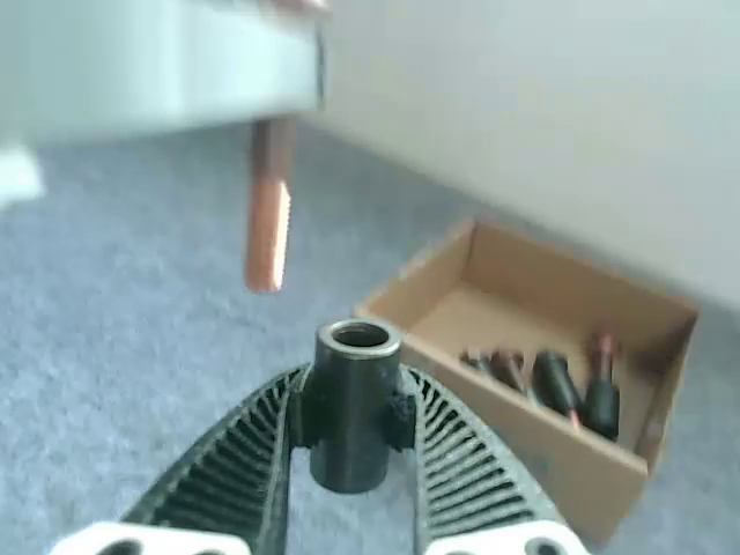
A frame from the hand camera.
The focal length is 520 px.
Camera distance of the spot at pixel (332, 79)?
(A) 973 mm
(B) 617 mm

(B)

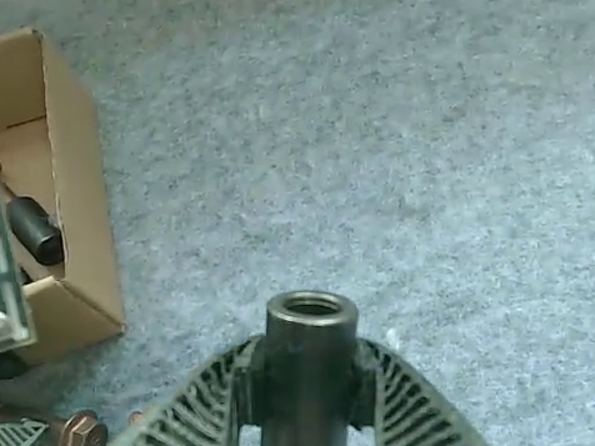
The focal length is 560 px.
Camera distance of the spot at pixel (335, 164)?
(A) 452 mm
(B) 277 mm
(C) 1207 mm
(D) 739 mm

(B)

